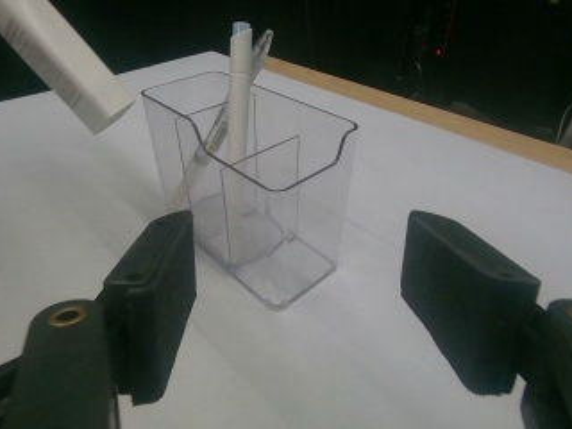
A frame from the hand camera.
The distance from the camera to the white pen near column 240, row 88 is 234 mm.
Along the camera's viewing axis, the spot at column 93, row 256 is 262 mm out.
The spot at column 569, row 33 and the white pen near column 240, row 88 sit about 1765 mm from each other.
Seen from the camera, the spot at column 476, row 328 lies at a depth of 73 mm.
